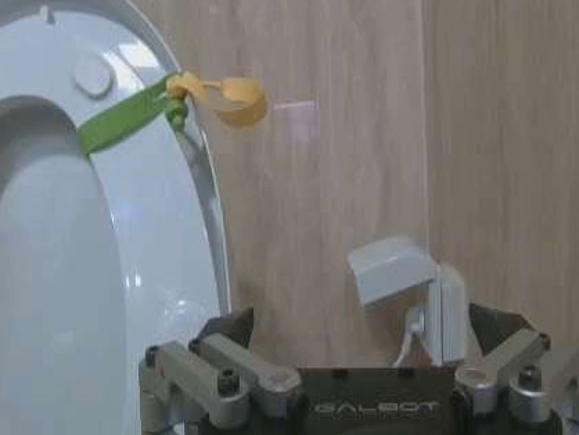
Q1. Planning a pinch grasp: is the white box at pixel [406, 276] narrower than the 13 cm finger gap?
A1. Yes.

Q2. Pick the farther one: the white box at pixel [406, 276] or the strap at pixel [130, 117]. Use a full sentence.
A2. Of the two, the white box at pixel [406, 276] and the strap at pixel [130, 117], the farther is the white box.

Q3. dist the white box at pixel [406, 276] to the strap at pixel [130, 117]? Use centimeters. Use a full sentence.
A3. Measured in 3D, the distance from the white box at pixel [406, 276] to the strap at pixel [130, 117] is 40.1 cm.

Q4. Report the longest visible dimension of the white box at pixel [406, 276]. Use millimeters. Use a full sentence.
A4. Taking its longest dimension, the white box at pixel [406, 276] measures about 113 mm.

